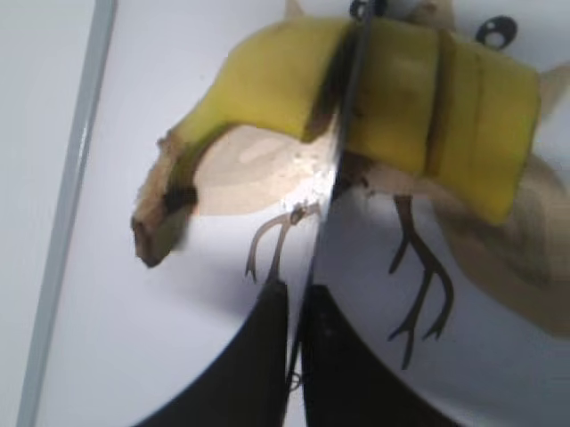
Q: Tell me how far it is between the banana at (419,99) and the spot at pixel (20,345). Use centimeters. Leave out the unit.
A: 18.3
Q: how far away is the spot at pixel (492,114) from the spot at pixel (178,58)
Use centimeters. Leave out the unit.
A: 10.2
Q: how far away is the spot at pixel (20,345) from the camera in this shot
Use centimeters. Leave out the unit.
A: 18.3
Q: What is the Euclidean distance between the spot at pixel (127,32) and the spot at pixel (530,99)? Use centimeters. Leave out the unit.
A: 12.9
